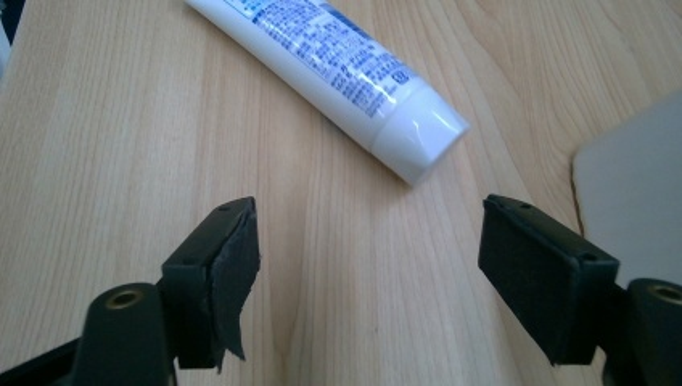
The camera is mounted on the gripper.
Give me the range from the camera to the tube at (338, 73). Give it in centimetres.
14.6
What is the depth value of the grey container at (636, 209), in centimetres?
15.0
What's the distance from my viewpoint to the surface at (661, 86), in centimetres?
23.3
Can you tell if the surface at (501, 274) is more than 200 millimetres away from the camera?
No
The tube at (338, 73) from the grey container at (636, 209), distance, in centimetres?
14.1
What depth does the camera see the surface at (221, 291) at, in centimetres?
6.9
